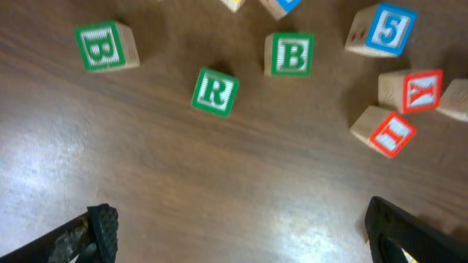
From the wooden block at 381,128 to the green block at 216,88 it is 137 mm.
